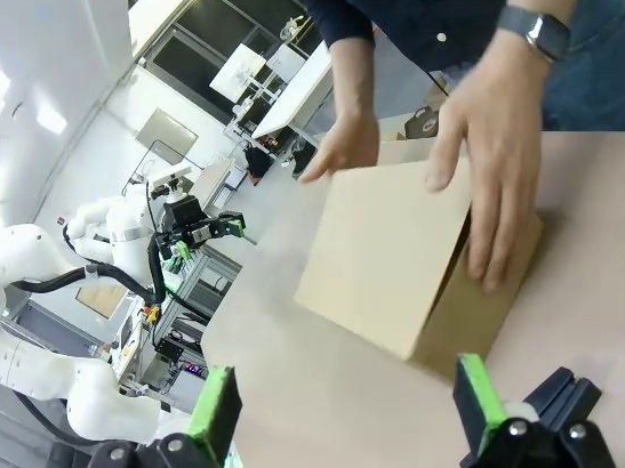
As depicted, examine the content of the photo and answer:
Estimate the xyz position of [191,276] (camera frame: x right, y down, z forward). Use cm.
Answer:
(-68.7, 23.9, 226.3)

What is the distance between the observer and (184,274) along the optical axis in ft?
7.447

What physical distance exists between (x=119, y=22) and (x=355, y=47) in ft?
13.853

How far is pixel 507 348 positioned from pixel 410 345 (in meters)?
0.095

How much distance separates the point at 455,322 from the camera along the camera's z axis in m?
0.337

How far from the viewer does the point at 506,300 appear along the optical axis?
0.352 meters

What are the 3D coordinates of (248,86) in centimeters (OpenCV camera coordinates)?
(-74.3, -170.9, 452.7)

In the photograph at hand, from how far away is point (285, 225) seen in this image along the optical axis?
96.8cm

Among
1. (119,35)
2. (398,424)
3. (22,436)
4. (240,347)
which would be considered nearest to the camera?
(398,424)

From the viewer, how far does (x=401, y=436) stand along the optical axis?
373mm

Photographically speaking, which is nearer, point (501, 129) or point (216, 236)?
point (501, 129)

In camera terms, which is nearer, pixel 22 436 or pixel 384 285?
pixel 384 285

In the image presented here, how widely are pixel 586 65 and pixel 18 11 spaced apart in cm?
293.6

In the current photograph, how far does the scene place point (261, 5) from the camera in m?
5.672

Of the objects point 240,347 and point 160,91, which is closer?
point 240,347

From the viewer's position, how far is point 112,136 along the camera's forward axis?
5265mm

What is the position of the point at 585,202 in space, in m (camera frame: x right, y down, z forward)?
(0.265, -0.033, 0.340)

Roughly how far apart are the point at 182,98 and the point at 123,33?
162.9 centimetres

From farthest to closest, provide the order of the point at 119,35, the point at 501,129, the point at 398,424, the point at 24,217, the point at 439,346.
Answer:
1. the point at 24,217
2. the point at 119,35
3. the point at 398,424
4. the point at 439,346
5. the point at 501,129

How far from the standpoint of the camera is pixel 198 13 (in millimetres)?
5429

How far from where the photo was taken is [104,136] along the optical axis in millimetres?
5211

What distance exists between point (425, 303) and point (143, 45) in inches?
236.99

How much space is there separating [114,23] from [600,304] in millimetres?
4610
